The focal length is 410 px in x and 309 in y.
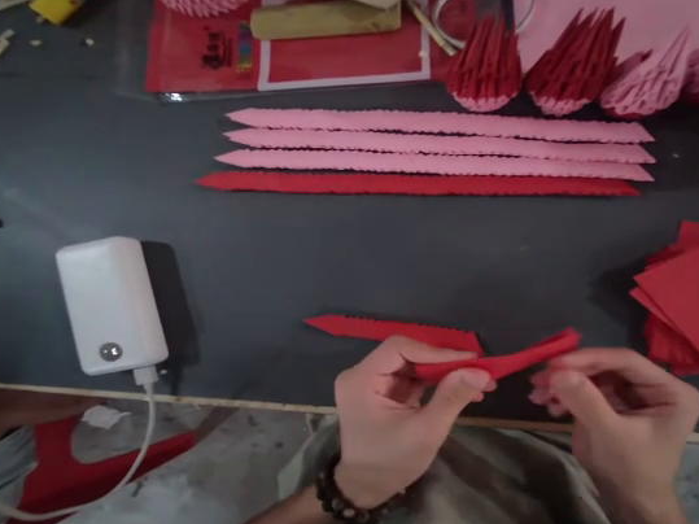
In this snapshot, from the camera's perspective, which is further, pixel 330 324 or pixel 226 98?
pixel 226 98

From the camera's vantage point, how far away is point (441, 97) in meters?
0.343

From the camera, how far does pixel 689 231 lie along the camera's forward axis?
298 mm

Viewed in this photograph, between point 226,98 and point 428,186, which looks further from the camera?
point 226,98

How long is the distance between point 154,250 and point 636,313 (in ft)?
1.373

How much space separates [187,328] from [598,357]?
13.07 inches

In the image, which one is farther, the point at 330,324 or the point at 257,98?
the point at 257,98

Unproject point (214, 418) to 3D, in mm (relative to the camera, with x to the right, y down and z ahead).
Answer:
(-360, 563, 1136)

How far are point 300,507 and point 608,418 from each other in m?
0.229

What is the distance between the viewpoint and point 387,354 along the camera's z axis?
244 millimetres

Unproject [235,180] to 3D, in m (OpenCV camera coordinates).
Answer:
(-0.100, -0.095, 0.380)

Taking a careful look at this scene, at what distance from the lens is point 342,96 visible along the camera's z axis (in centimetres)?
36.4

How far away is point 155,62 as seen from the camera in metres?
0.407

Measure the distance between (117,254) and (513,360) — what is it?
1.119 feet

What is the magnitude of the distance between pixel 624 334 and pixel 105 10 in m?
0.610

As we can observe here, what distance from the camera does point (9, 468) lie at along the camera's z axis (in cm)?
62.1

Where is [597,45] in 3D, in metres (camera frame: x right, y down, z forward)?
(0.155, -0.178, 0.245)

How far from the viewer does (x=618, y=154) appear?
305 mm

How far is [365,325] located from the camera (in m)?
0.342

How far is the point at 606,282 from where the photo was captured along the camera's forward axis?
0.305 meters

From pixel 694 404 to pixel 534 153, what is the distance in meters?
0.254
